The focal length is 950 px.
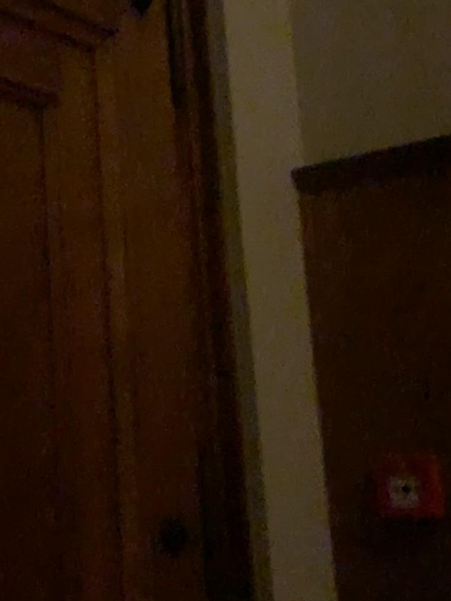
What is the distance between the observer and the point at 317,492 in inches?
88.2

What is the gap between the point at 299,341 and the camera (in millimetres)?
2249

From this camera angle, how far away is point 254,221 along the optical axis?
2130 millimetres

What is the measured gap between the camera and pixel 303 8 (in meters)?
2.39

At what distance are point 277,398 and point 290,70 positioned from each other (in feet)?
2.72

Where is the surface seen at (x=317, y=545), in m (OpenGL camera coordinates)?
(0.21, -0.56, -2.21)

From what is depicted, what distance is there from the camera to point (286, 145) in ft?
7.50

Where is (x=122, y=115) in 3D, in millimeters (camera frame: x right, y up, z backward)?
(-205, 369, -1862)

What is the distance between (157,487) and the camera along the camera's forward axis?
1.82m

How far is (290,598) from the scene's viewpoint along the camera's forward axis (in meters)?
2.11

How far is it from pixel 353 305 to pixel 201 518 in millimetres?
634

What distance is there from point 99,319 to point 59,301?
0.10m

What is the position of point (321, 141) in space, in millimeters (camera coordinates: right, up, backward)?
(239, 395, -2356)

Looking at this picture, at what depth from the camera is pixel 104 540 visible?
169 centimetres

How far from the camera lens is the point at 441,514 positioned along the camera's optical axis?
212 centimetres
